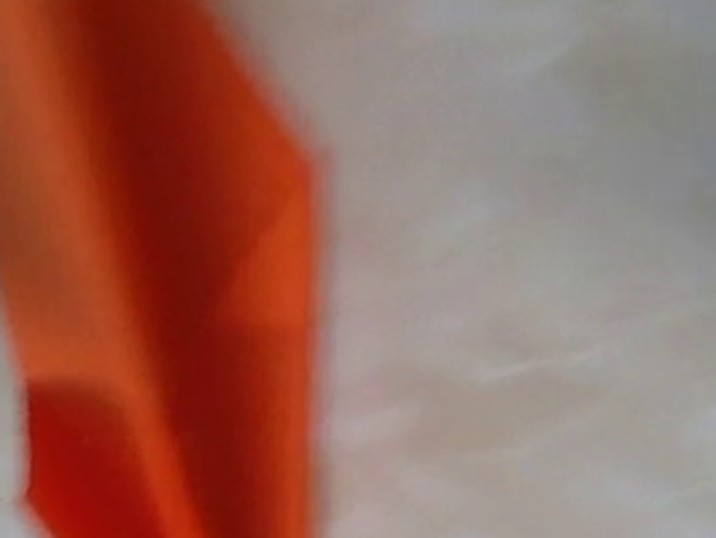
distance from camera to the spot at pixel x=289, y=246 = 19.4 cm
distance camera to the spot at pixel x=394, y=192 = 18.1 cm
the spot at pixel x=580, y=127 or the spot at pixel x=154, y=103 in front = the spot at pixel x=580, y=127
the spot at pixel x=262, y=480 z distance from camera = 19.4 cm
camera distance the spot at pixel x=348, y=52 minus the spot at pixel x=652, y=39 = 3.5 cm
